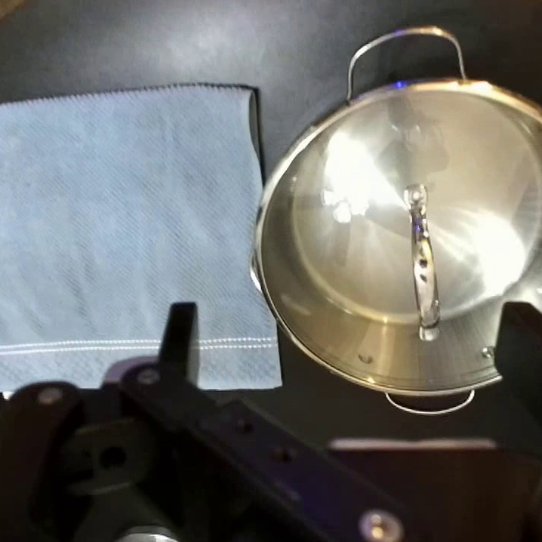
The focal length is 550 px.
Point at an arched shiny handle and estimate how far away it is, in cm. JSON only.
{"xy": [422, 260], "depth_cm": 35.9}
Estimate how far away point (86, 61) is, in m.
0.518
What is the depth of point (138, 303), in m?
0.608
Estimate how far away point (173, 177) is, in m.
0.538
